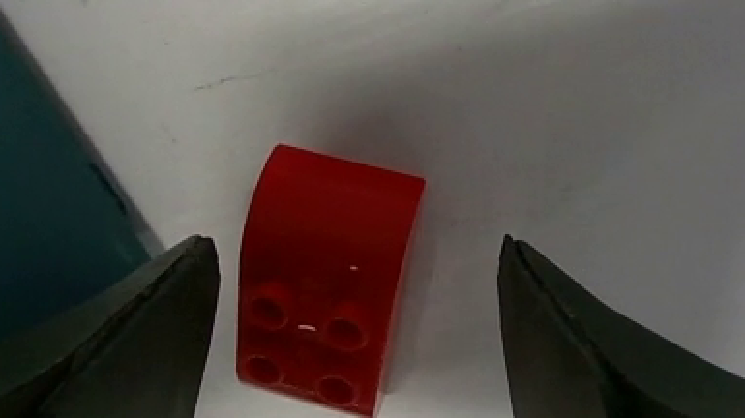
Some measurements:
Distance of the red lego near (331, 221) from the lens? 5.6 in
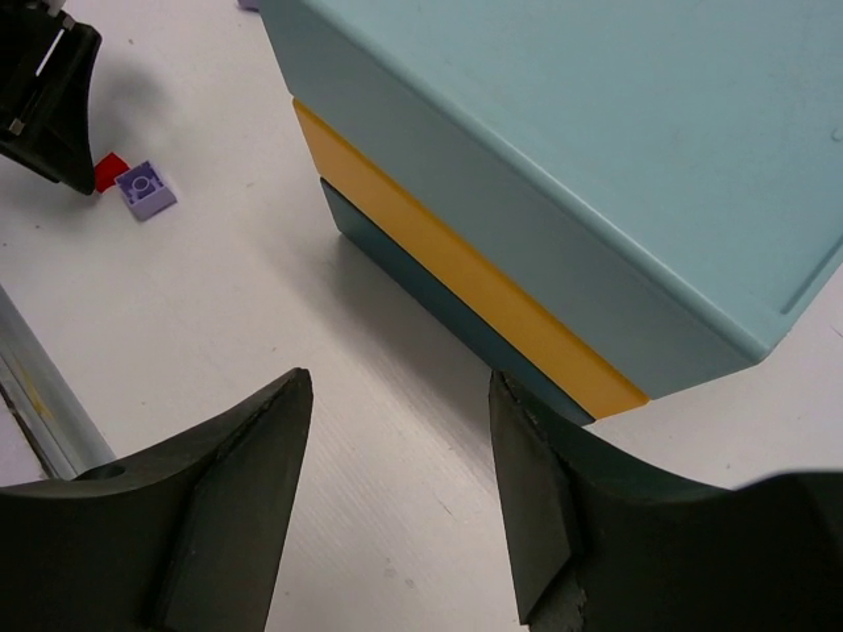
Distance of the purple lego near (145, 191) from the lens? 16.0 in
